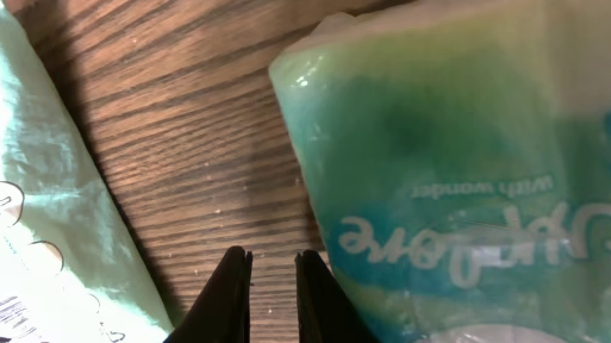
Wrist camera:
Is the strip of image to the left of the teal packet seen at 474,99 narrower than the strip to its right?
No
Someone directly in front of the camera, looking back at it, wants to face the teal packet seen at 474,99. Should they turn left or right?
Left
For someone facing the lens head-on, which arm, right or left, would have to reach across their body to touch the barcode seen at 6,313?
Left
